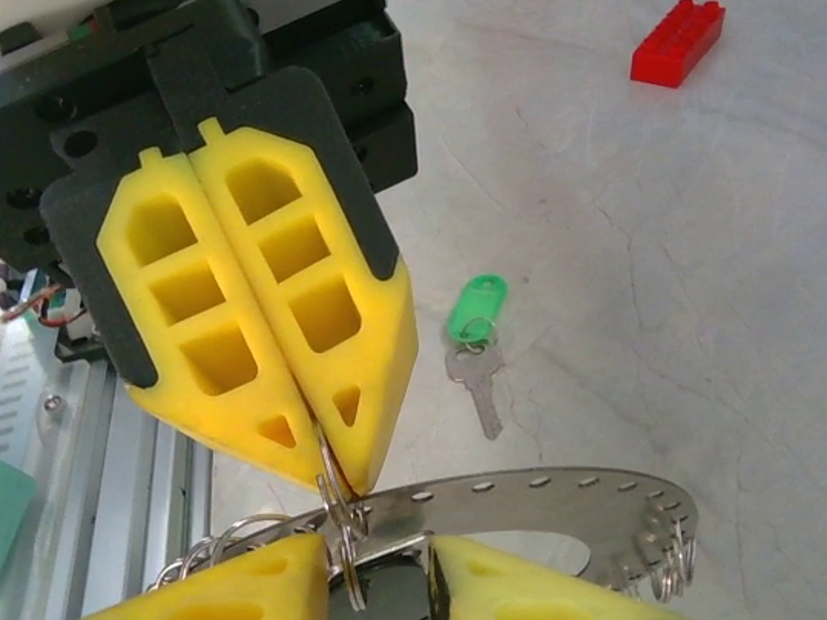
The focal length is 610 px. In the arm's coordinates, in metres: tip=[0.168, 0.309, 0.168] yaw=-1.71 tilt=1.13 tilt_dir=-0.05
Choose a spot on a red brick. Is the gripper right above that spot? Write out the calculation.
Red brick: pixel (682, 42)
Where the gripper would land: (394, 592)
Gap right in the image ≈ 0.174 m
Gap up in the image ≈ 0.349 m
Image right, in the arm's axes = (cos(yaw), sin(yaw)) = (cos(-1.71), sin(-1.71)) = (-0.139, -0.990)
Image up, in the arm's axes = (-sin(yaw), cos(yaw)) = (0.990, -0.139)
Move = gap right × image right + gap up × image up = 0.174 × (-0.139, -0.990) + 0.349 × (0.990, -0.139) = (0.321, -0.221) m
Target = tip + move = (0.168, 0.309) + (0.321, -0.221) = (0.489, 0.088) m
Distance to move = √(0.321² + (-0.221)²) = 0.390 m
Lined up (within 0.02 m)? 0.390 ≥ 0.02, so no
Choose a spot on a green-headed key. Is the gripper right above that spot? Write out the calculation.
Green-headed key: pixel (476, 310)
Where the gripper would land: (394, 592)
Gap right in the image ≈ 0.024 m
Gap up in the image ≈ 0.172 m
Image right, in the arm's axes = (cos(yaw), sin(yaw)) = (cos(-1.71), sin(-1.71)) = (-0.139, -0.990)
Image up, in the arm's axes = (-sin(yaw), cos(yaw)) = (0.990, -0.139)
Move = gap right × image right + gap up × image up = 0.024 × (-0.139, -0.990) + 0.172 × (0.990, -0.139) = (0.167, -0.048) m
Target = tip + move = (0.168, 0.309) + (0.167, -0.048) = (0.335, 0.261) m
Distance to move = √(0.167² + (-0.048)²) = 0.174 m
Lined up (within 0.02 m)? 0.174 ≥ 0.02, so no
